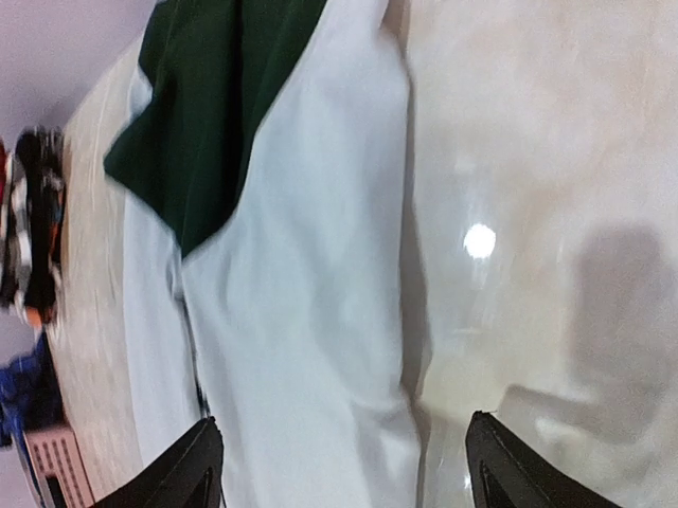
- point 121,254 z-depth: 277 millimeters.
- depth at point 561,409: 105 millimeters.
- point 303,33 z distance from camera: 151 millimeters.
